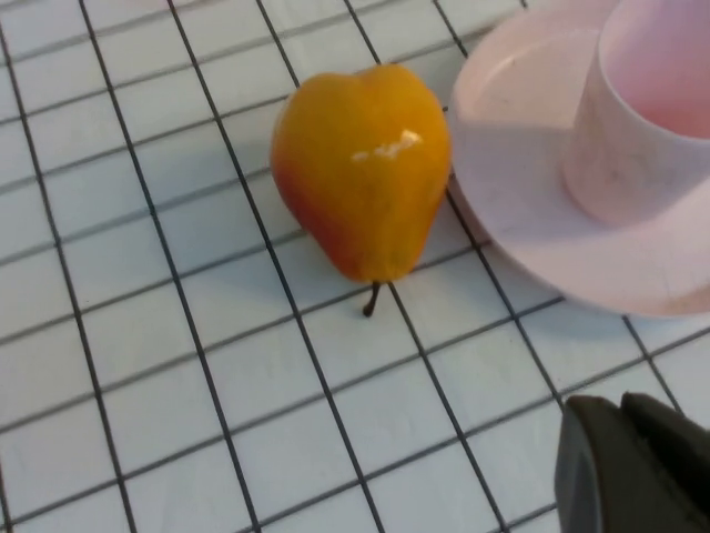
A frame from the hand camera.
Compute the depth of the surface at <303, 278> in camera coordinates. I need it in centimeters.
35.3 cm.
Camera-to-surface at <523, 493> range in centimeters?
30.5 cm.
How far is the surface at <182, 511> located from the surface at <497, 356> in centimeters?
16.3 cm.
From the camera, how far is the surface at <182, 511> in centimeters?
30.1 cm.
